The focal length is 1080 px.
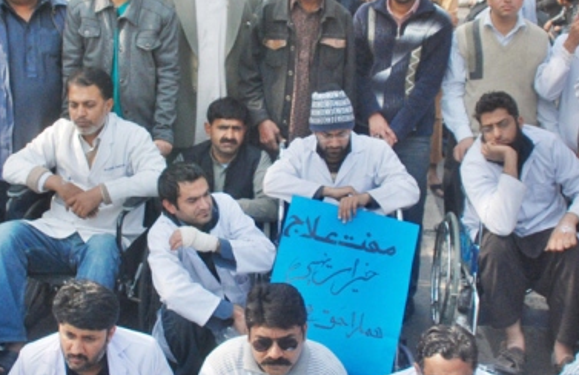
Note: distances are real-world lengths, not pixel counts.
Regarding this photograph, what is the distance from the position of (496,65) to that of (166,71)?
6.14ft

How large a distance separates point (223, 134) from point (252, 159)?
0.24m

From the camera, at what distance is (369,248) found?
5.08 meters

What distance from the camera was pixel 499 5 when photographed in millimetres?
6069

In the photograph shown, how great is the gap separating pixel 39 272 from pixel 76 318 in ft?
4.18

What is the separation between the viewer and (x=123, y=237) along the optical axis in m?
5.43

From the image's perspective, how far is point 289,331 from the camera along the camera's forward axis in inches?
161

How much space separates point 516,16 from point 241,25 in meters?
1.59

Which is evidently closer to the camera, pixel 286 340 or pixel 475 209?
pixel 286 340

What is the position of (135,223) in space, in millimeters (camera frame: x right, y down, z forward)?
(-783, 183, 5484)

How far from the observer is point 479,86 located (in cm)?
617

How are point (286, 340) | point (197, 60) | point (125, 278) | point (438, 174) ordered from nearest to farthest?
point (286, 340) → point (125, 278) → point (197, 60) → point (438, 174)

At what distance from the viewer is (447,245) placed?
5.35 meters

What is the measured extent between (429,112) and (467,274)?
1.21 metres

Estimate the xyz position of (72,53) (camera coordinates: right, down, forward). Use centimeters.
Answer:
(-118, -73, 584)

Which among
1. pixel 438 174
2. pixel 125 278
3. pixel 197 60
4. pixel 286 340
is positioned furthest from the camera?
pixel 438 174

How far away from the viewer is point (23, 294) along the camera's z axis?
207 inches

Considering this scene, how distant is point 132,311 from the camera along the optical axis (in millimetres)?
5495

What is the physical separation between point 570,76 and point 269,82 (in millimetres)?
1691

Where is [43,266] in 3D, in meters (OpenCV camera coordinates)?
(-1.21, 0.39, 5.31)

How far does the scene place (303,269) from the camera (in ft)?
16.7

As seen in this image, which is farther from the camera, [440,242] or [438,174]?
[438,174]

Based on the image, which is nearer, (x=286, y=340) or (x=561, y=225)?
(x=286, y=340)
